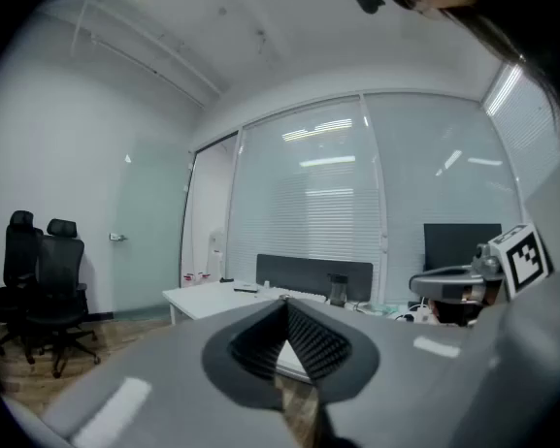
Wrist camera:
Guess how far the point at (172, 272) is from the lens. A rough figure will do. Tell me briefly. -> 1.6 m.
Depth to the point at (258, 165), please. A rough figure will do. Tell me briefly. -> Roughly 1.2 m.
Is the point at (150, 149) less than 1 m from the camera? Yes or no? -> no
Determine whether the point at (206, 158) is positioned at a distance of less than 2.9 m from the camera. Yes or no? -> yes
Any idea how far the point at (206, 158) is from the point at (258, 165)? A rough figure will do. Tell me briefly. -> roughly 1.1 m
